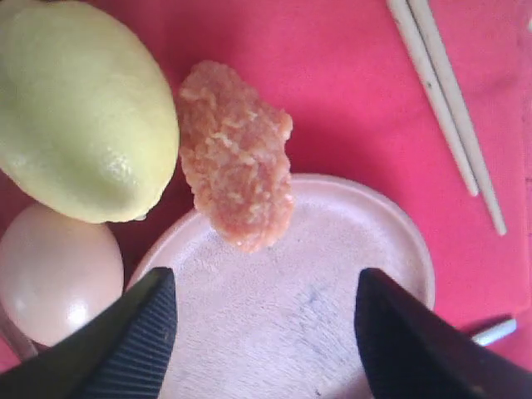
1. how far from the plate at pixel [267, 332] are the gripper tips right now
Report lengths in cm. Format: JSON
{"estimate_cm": 8.9}
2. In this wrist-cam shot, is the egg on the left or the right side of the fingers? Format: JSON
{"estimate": "left"}
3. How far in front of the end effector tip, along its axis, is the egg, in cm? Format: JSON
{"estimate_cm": 1.7}
